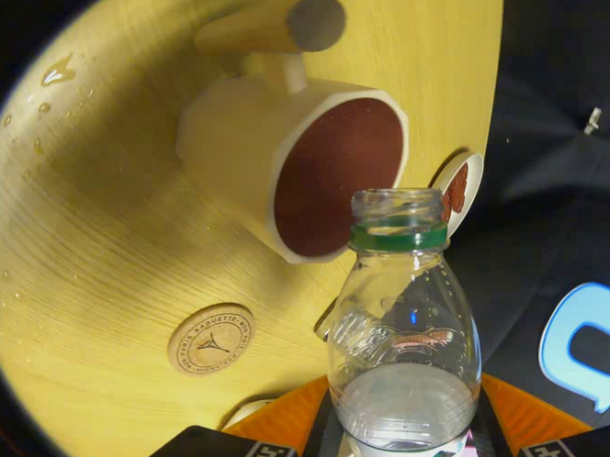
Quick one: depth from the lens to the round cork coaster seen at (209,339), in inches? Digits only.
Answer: 10.4
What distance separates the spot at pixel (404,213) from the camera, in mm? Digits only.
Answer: 92
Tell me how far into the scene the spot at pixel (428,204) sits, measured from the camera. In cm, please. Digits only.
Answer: 9.1
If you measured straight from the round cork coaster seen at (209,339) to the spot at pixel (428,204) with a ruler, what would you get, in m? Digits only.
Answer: 0.254
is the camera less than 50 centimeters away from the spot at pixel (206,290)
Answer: yes
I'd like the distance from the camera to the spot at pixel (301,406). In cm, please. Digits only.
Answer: 10.5
